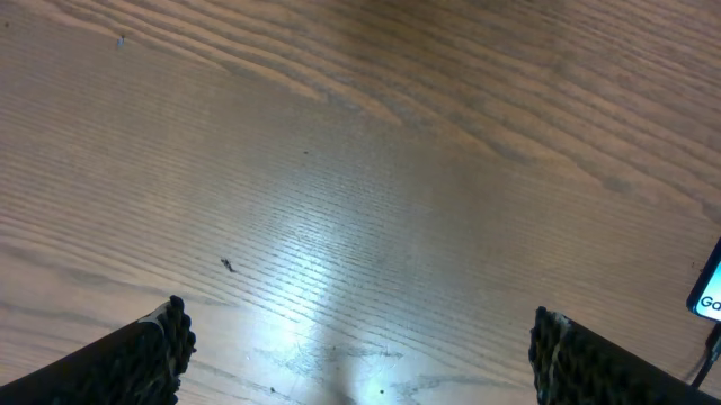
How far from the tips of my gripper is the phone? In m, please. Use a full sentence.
Measured at the fingertips, my distance to the phone is 0.338m.

